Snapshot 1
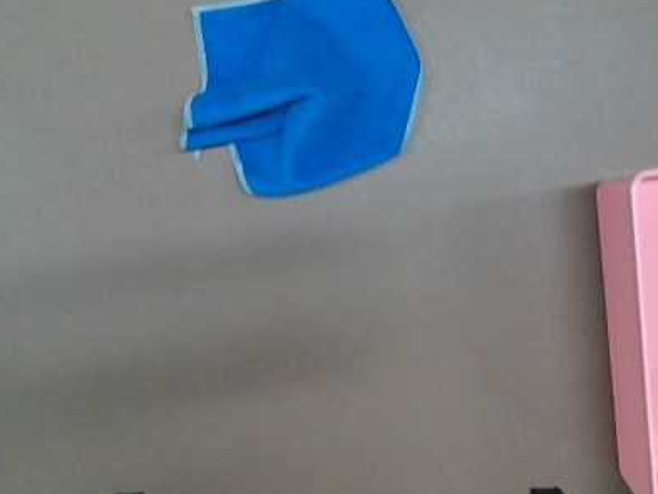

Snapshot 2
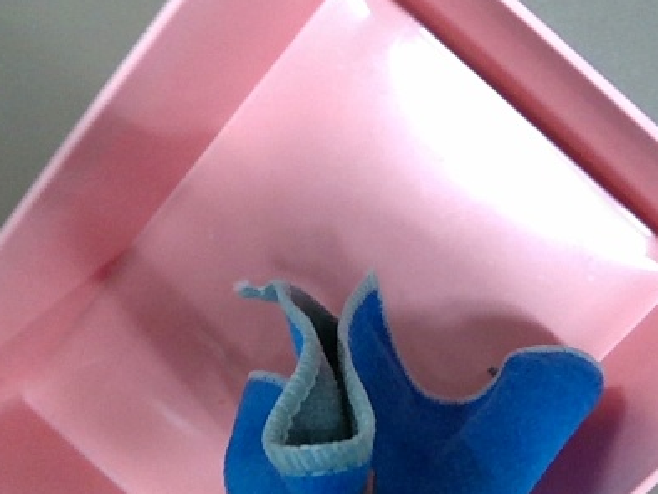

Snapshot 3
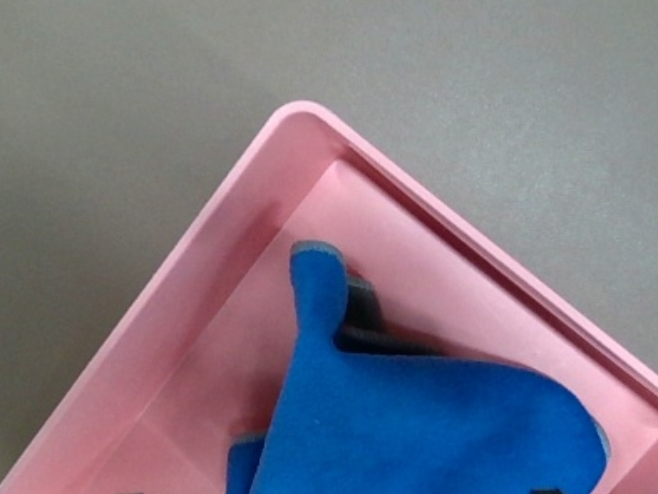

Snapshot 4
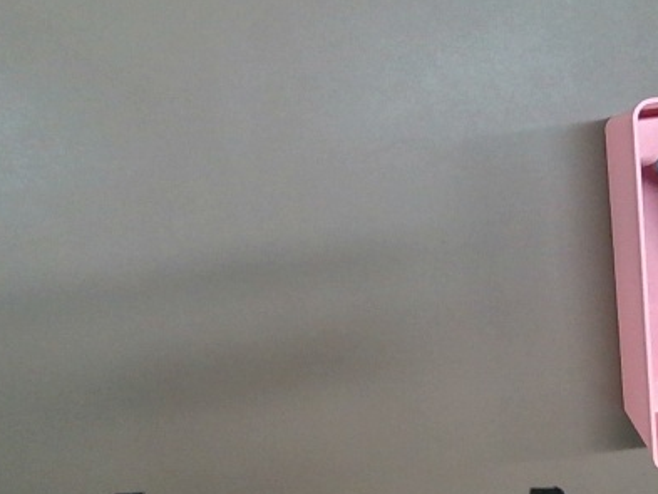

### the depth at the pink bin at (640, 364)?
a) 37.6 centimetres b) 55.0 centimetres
b

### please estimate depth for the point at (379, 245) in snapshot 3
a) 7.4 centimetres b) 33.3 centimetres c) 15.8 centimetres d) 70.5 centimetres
b

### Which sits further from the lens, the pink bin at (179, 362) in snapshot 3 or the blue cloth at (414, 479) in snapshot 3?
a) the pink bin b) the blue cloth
a

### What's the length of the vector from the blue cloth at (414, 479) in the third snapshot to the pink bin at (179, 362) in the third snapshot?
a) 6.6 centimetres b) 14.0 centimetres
b

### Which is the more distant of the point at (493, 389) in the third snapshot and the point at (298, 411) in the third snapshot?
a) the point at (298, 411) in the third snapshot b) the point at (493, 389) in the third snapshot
b

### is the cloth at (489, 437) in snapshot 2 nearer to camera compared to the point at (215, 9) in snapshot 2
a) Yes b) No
a

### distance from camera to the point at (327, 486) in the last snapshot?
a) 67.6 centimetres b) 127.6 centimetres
a

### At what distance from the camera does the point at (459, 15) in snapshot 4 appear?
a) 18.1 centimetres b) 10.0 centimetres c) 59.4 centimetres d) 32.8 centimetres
c

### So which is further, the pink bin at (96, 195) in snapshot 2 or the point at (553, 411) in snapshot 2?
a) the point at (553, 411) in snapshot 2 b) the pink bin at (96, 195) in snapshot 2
b

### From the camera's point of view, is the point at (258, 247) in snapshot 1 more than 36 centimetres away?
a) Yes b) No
a

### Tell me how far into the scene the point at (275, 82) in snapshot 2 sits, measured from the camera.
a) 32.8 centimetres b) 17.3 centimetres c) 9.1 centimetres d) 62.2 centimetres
a

